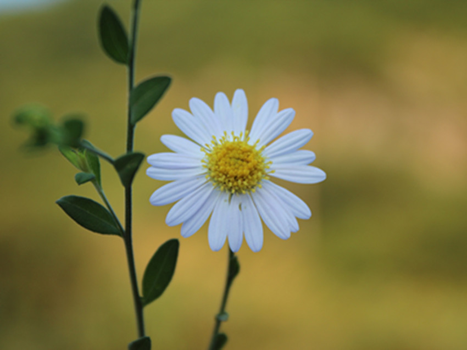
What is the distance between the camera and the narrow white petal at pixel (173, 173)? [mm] 112 millimeters
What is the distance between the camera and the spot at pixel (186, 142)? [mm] 116 millimeters
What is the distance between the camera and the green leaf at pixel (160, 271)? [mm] 110 millimeters
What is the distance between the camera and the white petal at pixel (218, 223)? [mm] 113 millimeters
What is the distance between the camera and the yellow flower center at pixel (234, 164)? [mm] 121 millimeters
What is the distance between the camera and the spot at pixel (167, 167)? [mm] 111 millimeters
